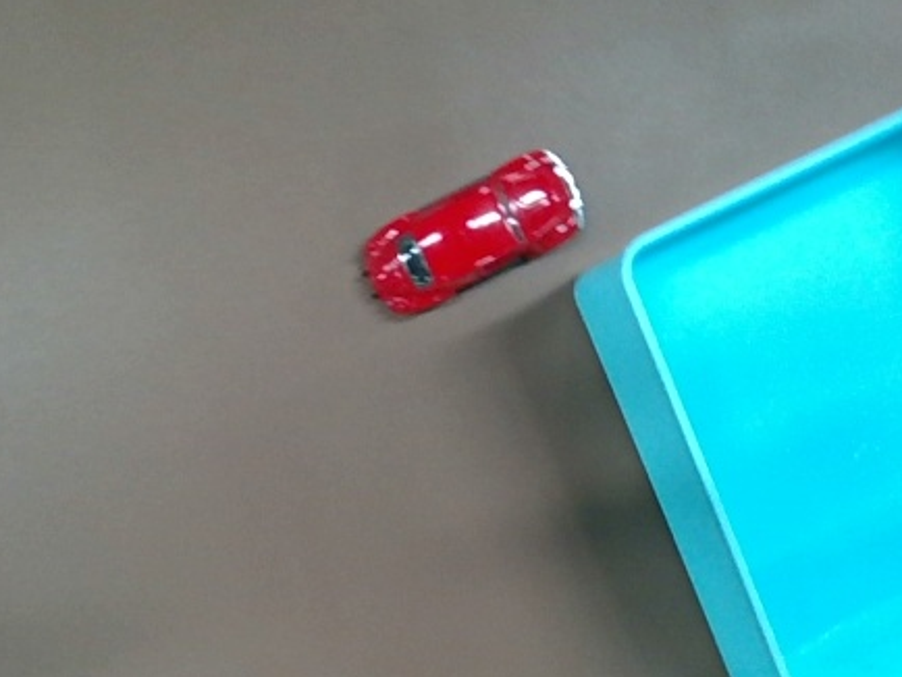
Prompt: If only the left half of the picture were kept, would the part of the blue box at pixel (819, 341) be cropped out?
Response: Yes.

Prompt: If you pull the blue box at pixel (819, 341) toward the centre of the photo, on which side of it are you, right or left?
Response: Left.

